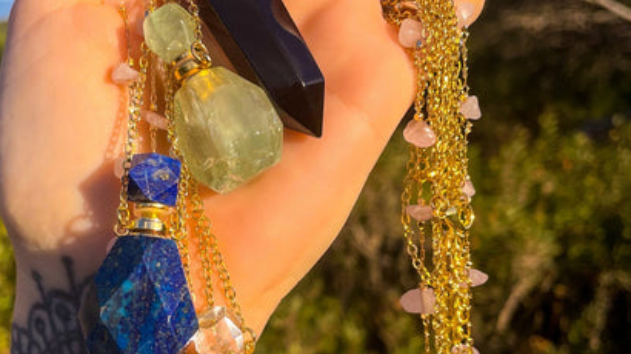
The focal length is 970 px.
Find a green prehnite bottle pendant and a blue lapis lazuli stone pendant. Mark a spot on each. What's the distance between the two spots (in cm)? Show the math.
Green prehnite bottle pendant: at (214, 110), depth: about 21.5 cm
Blue lapis lazuli stone pendant: at (142, 280), depth: about 19.9 cm
Offset in the image plane: about 4.0 cm
Depth offset = 21.5 - 19.9 = 1.6 cm
Straight-line distance = sqrt(offset in the image plane^2 + depth offset^2) = sqrt(4.0^2 + 1.6^2) = 4.3 cm
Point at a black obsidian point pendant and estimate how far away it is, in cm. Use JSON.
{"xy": [256, 31], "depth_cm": 22.1}
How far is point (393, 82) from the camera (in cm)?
24.0
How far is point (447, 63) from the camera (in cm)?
23.3
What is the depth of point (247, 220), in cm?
23.2
